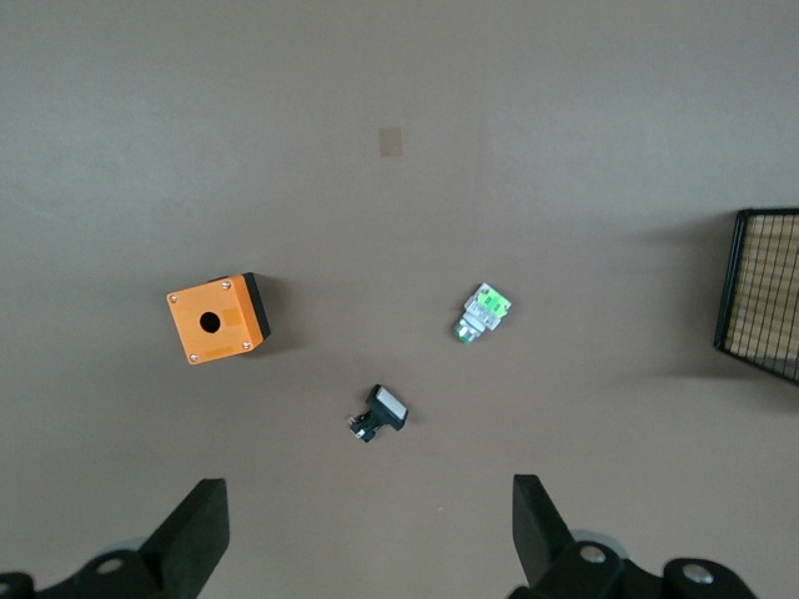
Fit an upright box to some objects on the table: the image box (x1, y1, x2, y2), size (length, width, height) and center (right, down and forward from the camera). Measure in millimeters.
- orange box: [166, 272, 270, 366], [79, 78, 64], [-187, 16, 521] mm

